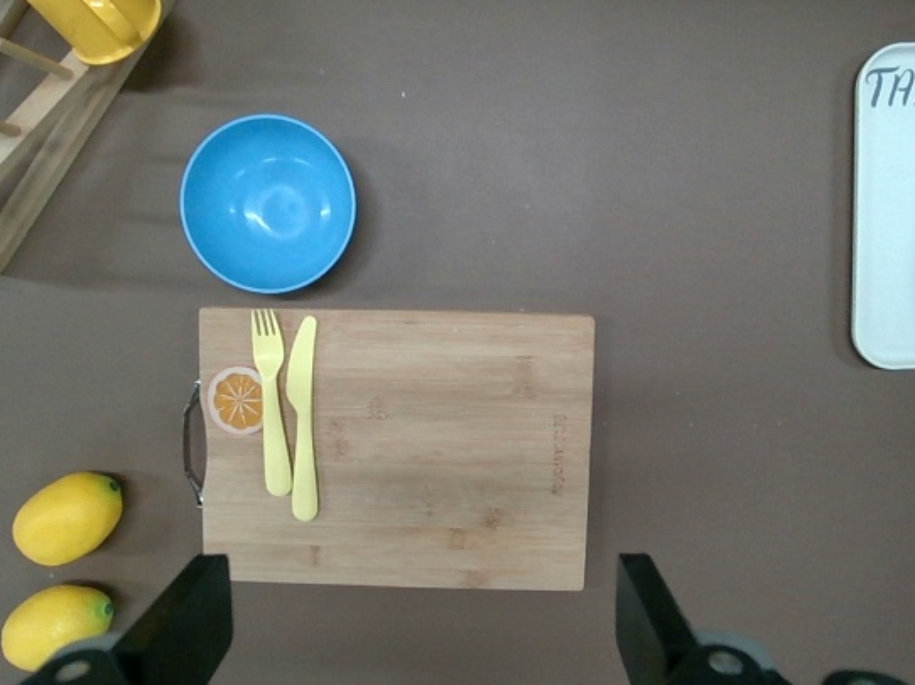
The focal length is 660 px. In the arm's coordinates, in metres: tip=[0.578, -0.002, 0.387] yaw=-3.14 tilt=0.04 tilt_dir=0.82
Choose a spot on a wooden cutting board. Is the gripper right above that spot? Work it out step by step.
Wooden cutting board: pixel (454, 415)
Going straight down, the gripper lands at: (467, 341)
Offset right in the picture ≈ -0.011 m
Offset up in the picture ≈ -0.063 m
Picture right, in the arm's axes = (cos(yaw), sin(yaw)) = (cos(-3.14), sin(-3.14)) = (-1.000, -0.002)
Picture up, in the arm's axes = (-sin(yaw), cos(yaw)) = (0.002, -1.000)
Move = offset right × picture right + offset up × picture up = -0.011 × (-1.000, -0.002) + (-0.063) × (0.002, -1.000) = (0.011, 0.063) m
Goal = tip + move = (0.578, -0.002) + (0.011, 0.063) = (0.589, 0.061) m
Length of the move = √(0.011² + 0.063²) = 0.064 m
Lined up (within 0.02 m)? 0.064 ≥ 0.02, so no
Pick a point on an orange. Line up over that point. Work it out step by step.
Orange: pixel (233, 397)
Going straight down, the gripper lands at: (467, 341)
Offset right in the picture ≈ -0.197 m
Offset up in the picture ≈ -0.044 m
Picture right, in the arm's axes = (cos(yaw), sin(yaw)) = (cos(-3.14), sin(-3.14)) = (-1.000, -0.002)
Picture up, in the arm's axes = (-sin(yaw), cos(yaw)) = (0.002, -1.000)
Move = offset right × picture right + offset up × picture up = -0.197 × (-1.000, -0.002) + (-0.044) × (0.002, -1.000) = (0.197, 0.044) m
Goal = tip + move = (0.578, -0.002) + (0.197, 0.044) = (0.775, 0.042) m
Length of the move = √(0.197² + 0.044²) = 0.202 m
Lined up before moving (within 0.02 m)? 0.202 ≥ 0.02, so no
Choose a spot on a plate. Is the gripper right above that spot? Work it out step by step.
Plate: pixel (267, 194)
Going straight down, the gripper lands at: (467, 341)
Offset right in the picture ≈ -0.164 m
Offset up in the picture ≈ 0.124 m
Picture right, in the arm's axes = (cos(yaw), sin(yaw)) = (cos(-3.14), sin(-3.14)) = (-1.000, -0.002)
Picture up, in the arm's axes = (-sin(yaw), cos(yaw)) = (0.002, -1.000)
Move = offset right × picture right + offset up × picture up = -0.164 × (-1.000, -0.002) + 0.124 × (0.002, -1.000) = (0.164, -0.124) m
Goal = tip + move = (0.578, -0.002) + (0.164, -0.124) = (0.742, -0.126) m
Length of the move = √(0.164² + (-0.124)²) = 0.206 m
Lined up (within 0.02 m)? 0.206 ≥ 0.02, so no
